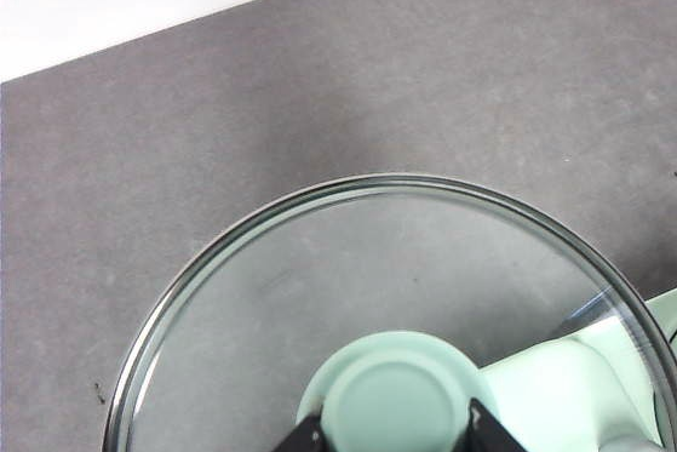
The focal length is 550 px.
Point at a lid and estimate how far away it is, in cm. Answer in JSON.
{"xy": [499, 303], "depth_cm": 39.5}
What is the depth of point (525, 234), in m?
0.17
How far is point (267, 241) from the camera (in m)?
0.17
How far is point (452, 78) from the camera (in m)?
0.46
